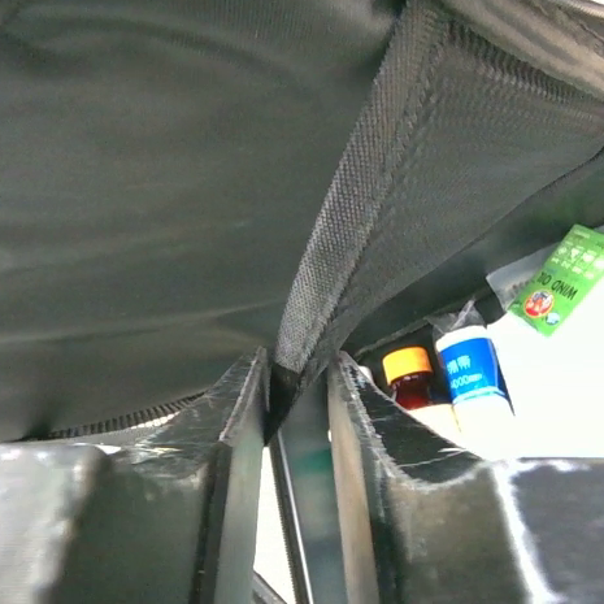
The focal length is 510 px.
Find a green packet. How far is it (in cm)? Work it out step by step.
Pixel: (572, 277)
Opposite edges: (528, 324), (603, 234)
Size in the image = √((603 - 528)² + (324 - 234)²) = 117 px
Physical size ≈ 6.0 cm
Distance = focal length · physical size / size in the image = 510 · 6.0 / 117 = 26.2 cm
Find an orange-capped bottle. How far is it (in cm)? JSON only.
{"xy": [409, 368], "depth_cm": 31.3}
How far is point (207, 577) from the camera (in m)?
0.068
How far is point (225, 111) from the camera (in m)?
0.132
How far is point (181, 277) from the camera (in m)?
0.178
